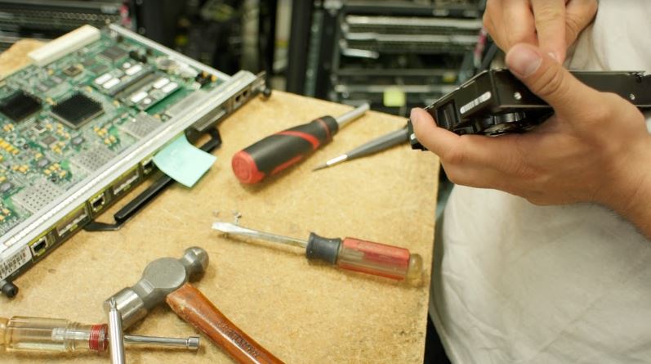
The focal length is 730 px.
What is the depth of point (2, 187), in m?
0.688
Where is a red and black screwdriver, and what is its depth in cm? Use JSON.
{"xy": [288, 147], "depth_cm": 78.1}
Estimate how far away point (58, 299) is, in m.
0.657
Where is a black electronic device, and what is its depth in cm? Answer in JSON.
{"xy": [518, 101], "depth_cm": 54.0}
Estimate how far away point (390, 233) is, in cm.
74.6
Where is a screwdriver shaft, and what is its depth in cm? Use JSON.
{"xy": [257, 234], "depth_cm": 71.5}
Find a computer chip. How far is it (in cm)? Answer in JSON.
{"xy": [77, 110], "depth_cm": 76.6}
